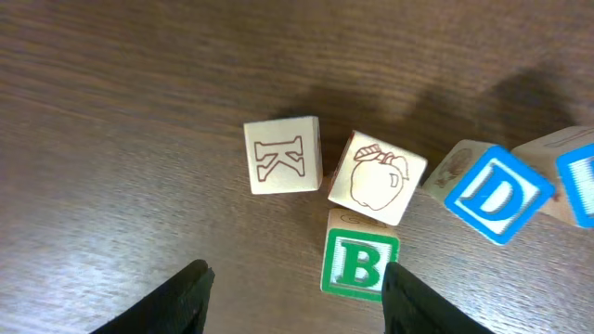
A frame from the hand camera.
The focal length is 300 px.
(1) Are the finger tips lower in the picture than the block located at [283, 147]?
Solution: yes
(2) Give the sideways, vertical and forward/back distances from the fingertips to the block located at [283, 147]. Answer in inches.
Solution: left: 0.2 / up: 1.0 / forward: 1.8
